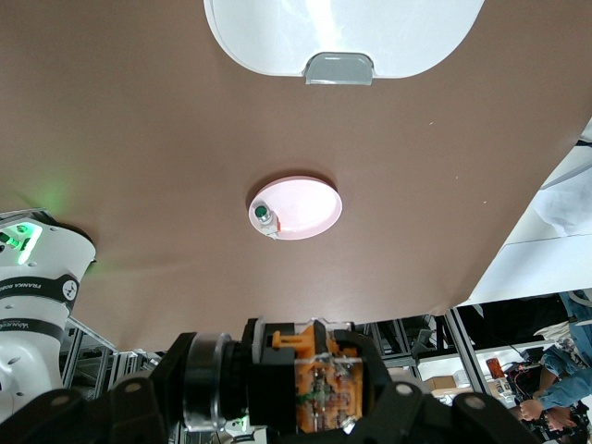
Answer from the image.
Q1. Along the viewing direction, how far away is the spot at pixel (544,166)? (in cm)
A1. 71.3 cm

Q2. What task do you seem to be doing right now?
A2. I may be working with the small item on the round dish, but the exact task isn't clear from this one view.

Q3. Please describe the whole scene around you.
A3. I'm looking at a brown surface with a pale pink dish holding a small green-topped item, and a white rounded object with a grey tab is partly in view at the top. A white robot arm with a glowing green light stands on the left, and my dark gripper with an orange part is at the bottom. In the lower right background there are metal frames, clutter and part of a person in blue clothing.

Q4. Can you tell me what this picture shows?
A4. It shows a brown tabletop with a pale pink round dish holding a small green-topped object, a white rounded item with a grey tab, and my gripper along the bottom edge.

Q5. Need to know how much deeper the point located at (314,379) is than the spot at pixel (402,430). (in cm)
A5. 3.6 cm

